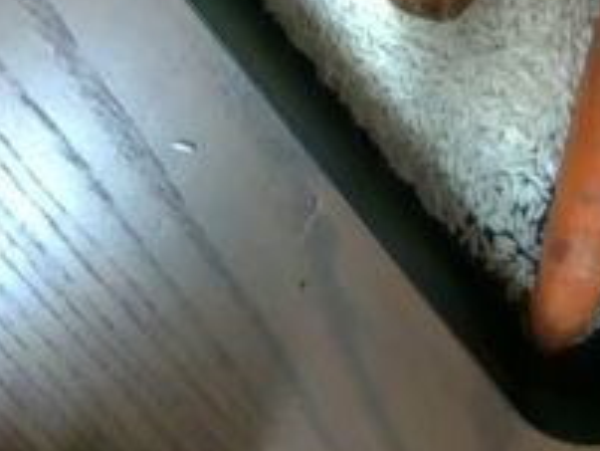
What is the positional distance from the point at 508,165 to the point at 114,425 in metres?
0.133

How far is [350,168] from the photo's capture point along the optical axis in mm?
251

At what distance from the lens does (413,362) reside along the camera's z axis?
274 millimetres

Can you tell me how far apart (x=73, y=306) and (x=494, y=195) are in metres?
0.119

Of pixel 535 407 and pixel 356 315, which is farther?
pixel 356 315

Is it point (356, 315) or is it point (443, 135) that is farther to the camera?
point (356, 315)

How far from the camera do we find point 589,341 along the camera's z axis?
26.7 centimetres

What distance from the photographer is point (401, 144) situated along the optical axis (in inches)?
9.91

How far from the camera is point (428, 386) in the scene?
0.276 meters

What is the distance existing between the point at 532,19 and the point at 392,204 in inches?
2.36

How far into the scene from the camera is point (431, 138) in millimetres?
251

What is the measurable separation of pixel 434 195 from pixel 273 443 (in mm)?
87

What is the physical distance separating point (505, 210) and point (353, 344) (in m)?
0.057

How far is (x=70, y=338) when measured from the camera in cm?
27.7

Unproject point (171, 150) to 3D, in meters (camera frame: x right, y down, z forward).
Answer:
(-0.034, -0.020, 0.259)

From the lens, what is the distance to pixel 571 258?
0.796ft

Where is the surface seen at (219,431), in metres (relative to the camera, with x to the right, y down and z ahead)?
(-0.022, 0.058, 0.283)

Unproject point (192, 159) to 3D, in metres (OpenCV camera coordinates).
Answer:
(-0.028, -0.018, 0.260)

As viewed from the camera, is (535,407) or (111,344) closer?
(535,407)

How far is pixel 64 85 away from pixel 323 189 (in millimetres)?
73

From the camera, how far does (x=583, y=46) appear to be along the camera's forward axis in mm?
242
